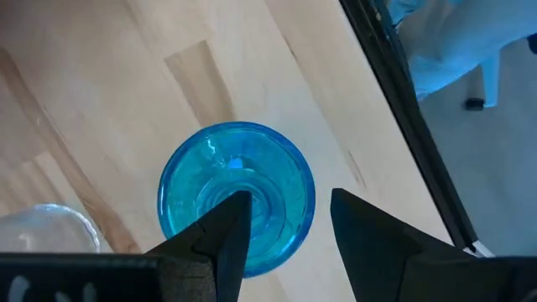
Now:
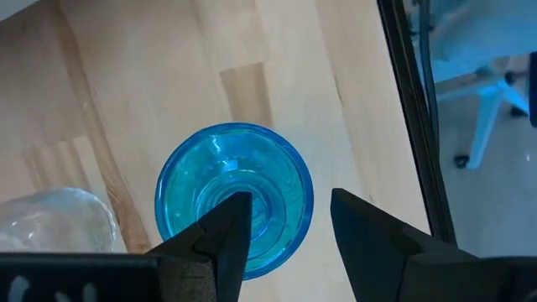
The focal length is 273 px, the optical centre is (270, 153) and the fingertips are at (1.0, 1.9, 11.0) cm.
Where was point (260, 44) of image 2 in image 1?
[198, 20]
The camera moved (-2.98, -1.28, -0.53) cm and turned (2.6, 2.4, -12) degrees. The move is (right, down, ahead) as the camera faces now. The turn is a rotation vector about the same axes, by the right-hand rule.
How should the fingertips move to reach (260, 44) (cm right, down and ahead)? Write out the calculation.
Same point in image 1: (198, 20)
Lens distortion: small
Corrected for the turn = (198, 20) rotated by (-2.6, -2.4, 12) degrees = (215, 21)
Parallax in x = 215 − 260 = -45 px
Pixels from centre = 215 − 270 = -55 px
Depth = (focal length × move right − pixels from centre × move ahead) / parallax = (273 × (-2.98) − (-55) × (-0.53)) / (-45) = (-813.54 − 29.15) / (-45) = -842.69 / (-45) = 18.7 cm
Right of the camera = (x − centre x) × depth / focal length = (260 − 270) × 18.7 / 273 = -0.7 cm
Down from the camera = (y − centre y) × depth / focal length = (44 − 153) × 18.7 / 273 = -7.5 cm
Offset = (right, down, depth) − fingertips = (-0.7, -7.5, 18.7) − (1.0, 1.9, 11.0) = (-1.7, -9.4, 7.7) cm
Between the fingers? no
